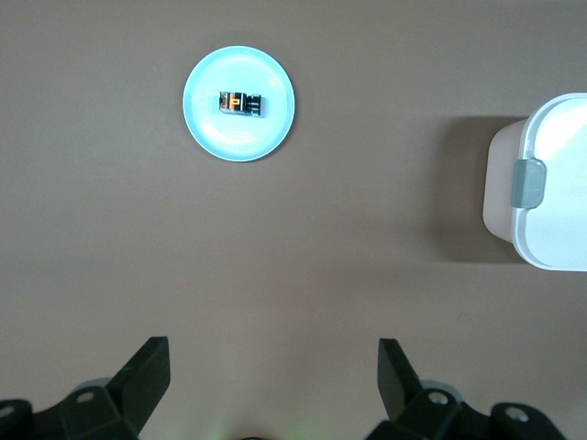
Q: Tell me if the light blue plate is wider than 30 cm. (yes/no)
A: No
